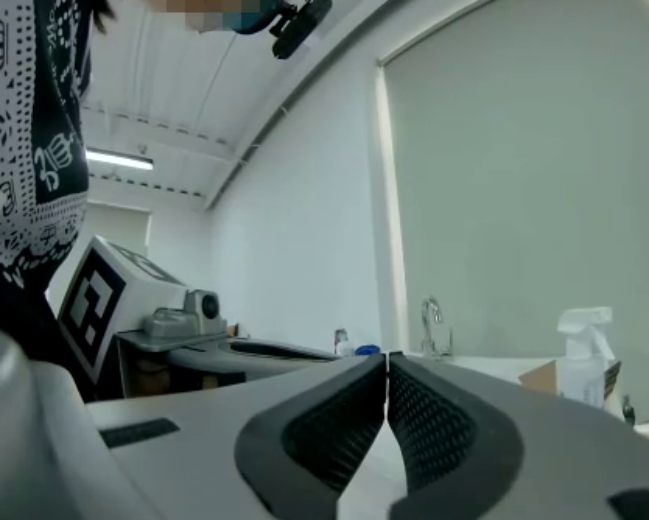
depth reading for the surface at x=313, y=221 (cm)	144.7
deeper object, the surface at x=385, y=327 vs the surface at x=298, y=158	surface at x=298, y=158
the surface at x=494, y=186 distance to camera (cm)	73.1
the surface at x=298, y=158–the surface at x=313, y=221 distance (cm)	61.8
measured depth of the surface at x=556, y=332 (cm)	53.8
estimated 3D distance, the surface at x=495, y=56 to the surface at x=556, y=332 (cm)	125.9
